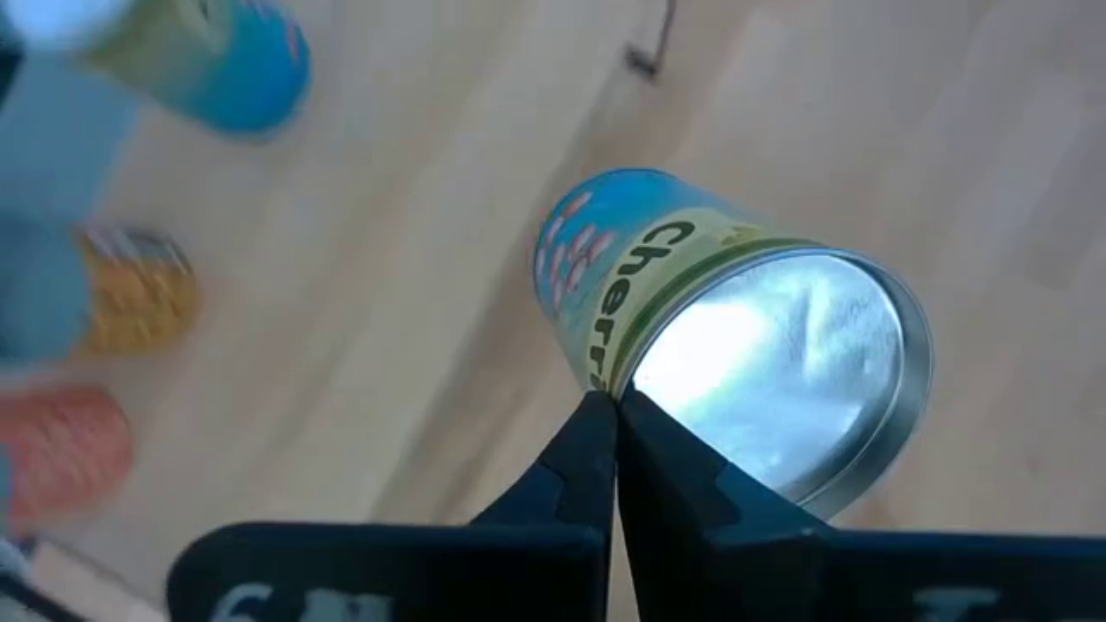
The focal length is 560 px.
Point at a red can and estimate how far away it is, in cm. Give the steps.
Pixel: (66, 439)
Edge pixels: (61, 390), (74, 512)
Apparent size = √((74 - 61)² + (512 - 390)²) = 123 px
Actual size ≈ 5.6 cm
Distance from the camera = focal length · actual size / apparent size = 560 · 5.6 / 123 = 25.5 cm
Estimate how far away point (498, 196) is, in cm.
26.1
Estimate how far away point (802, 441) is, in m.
0.126
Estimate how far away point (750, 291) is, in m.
0.116
